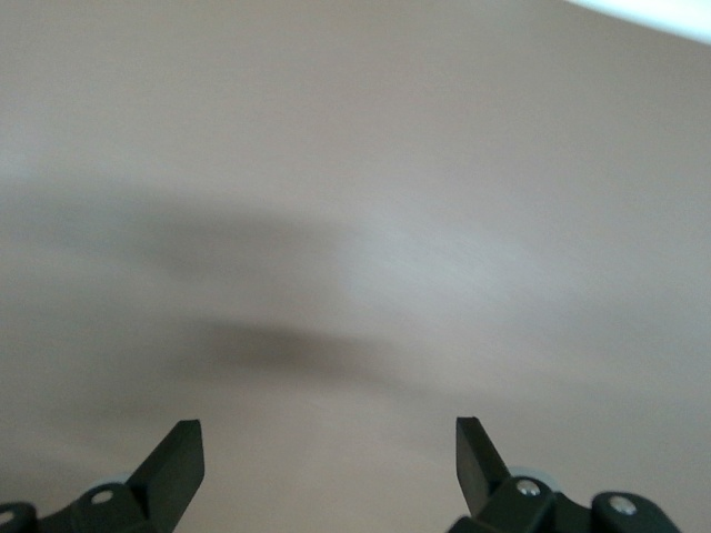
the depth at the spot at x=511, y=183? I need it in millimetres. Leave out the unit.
271
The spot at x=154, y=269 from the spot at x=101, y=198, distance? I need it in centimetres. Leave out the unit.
5.1
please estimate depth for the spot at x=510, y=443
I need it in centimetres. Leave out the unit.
28.1
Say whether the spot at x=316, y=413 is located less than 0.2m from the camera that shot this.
No.
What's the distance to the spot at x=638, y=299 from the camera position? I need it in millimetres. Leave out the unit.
284
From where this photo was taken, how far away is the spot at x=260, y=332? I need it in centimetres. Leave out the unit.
26.4
